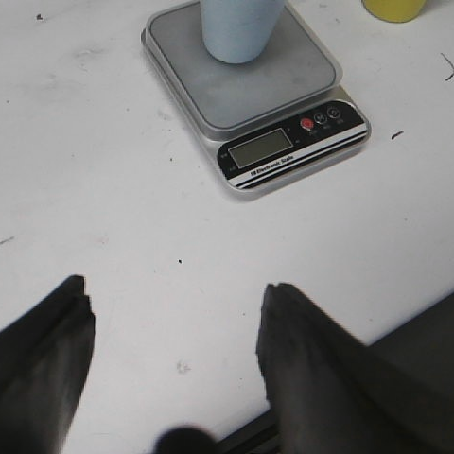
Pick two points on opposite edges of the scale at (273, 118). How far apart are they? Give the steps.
Actual size ≈ 14.7 cm
Edge pixels: (190, 122), (322, 43)
Size in the image = √((322 - 190)² + (122 - 43)²) = 154 px
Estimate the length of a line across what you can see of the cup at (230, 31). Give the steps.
Actual size ≈ 5.8 cm
Edge pixels: (202, 31), (271, 31)
Size in the image = 271 - 202 = 69 px
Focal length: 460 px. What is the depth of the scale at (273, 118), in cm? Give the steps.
Depth = focal length × actual size / size in the image = 460 × 14.7 / 154 = 43.9 cm
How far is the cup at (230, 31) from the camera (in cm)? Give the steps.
Depth = focal length × actual size / size in the image = 460 × 5.8 / 69 = 38.7 cm
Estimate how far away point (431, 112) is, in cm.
45.0
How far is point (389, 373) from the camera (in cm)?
7.8
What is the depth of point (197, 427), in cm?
32.3
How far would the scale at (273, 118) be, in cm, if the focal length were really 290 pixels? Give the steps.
Depth = focal length × actual size / size in the image = 290 × 14.7 / 154 = 27.7 cm
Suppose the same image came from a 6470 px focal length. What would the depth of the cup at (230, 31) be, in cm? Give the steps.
Depth = focal length × actual size / size in the image = 6470 × 5.8 / 69 = 543.9 cm
